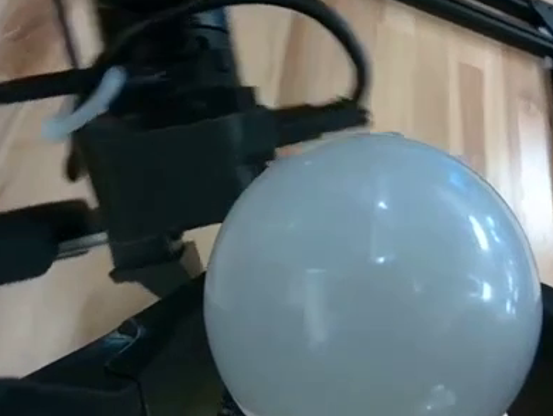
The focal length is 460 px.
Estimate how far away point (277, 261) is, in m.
0.073
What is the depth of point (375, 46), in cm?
49.0
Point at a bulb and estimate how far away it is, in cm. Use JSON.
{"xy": [373, 303], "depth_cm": 7.0}
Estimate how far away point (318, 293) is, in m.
0.071
